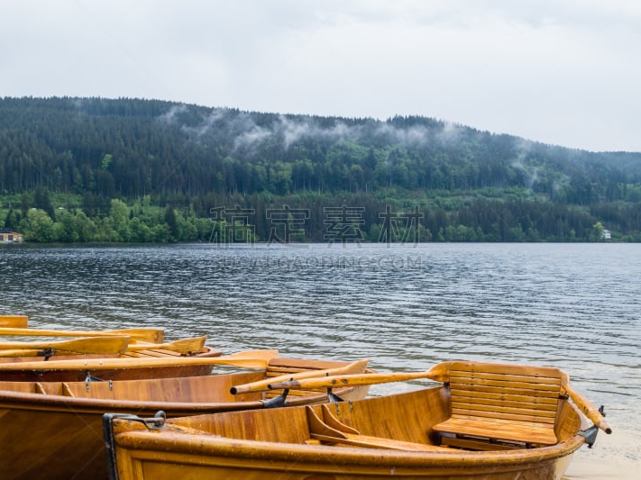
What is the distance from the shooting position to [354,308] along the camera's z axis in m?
43.1

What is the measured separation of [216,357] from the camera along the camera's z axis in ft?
50.8

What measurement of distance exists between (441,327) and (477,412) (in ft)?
74.2

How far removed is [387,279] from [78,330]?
4061 centimetres

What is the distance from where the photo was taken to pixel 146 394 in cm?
1181

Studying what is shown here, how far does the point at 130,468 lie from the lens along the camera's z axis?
23.0 feet

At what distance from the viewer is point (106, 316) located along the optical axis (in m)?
38.1

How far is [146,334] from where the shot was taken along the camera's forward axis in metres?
18.7

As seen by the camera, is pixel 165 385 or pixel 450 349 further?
pixel 450 349

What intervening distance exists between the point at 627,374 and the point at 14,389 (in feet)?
63.8

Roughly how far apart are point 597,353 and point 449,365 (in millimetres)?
17291

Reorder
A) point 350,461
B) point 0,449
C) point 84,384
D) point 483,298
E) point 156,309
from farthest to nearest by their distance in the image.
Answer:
point 483,298
point 156,309
point 84,384
point 0,449
point 350,461

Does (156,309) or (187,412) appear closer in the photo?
(187,412)

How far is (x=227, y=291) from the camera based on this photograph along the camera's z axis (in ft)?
178

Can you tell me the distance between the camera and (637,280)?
7622cm

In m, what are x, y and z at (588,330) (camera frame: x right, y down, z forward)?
(12.79, 4.35, 35.12)

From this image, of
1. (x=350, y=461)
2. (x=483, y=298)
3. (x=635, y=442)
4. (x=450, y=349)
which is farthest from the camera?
(x=483, y=298)

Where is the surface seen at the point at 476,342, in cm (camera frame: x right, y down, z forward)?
(651, 429, 3065)

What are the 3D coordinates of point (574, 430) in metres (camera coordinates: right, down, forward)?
(3.85, 2.90, 11.14)

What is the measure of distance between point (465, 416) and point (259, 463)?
6562mm

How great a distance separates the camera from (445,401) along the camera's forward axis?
12.8 meters

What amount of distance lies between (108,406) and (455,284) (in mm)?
56984
